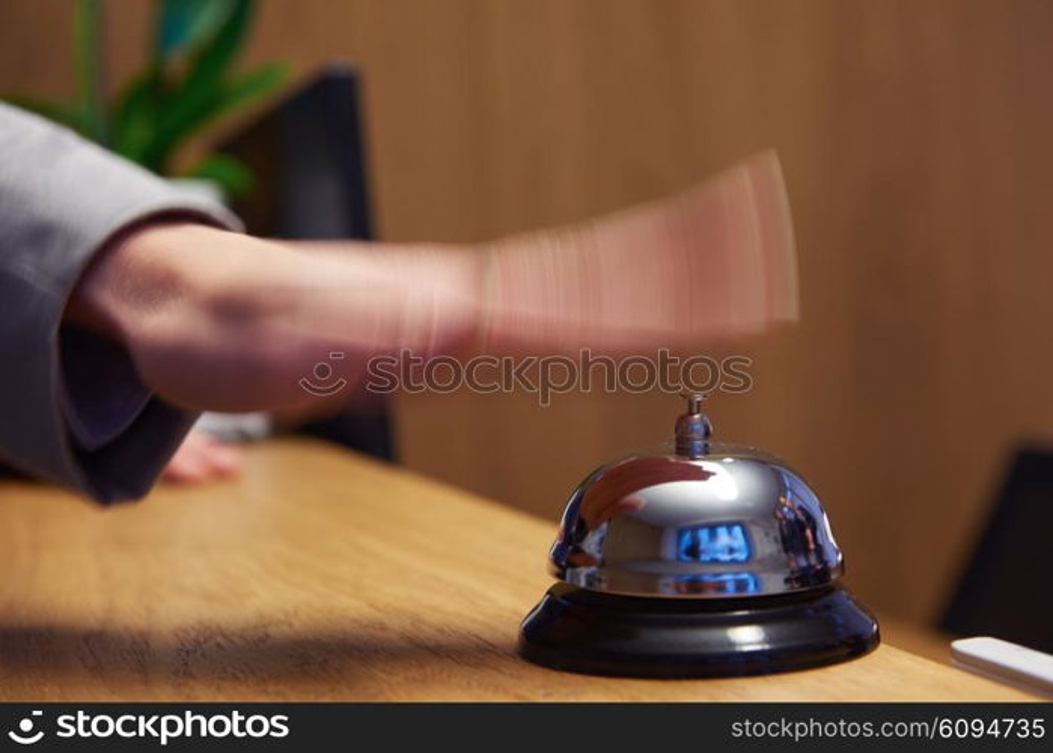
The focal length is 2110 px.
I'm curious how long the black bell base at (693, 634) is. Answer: About 90 millimetres
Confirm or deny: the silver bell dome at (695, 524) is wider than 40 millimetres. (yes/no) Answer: Yes
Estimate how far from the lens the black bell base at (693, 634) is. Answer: About 526 millimetres
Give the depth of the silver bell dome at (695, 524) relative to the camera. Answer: About 530 millimetres
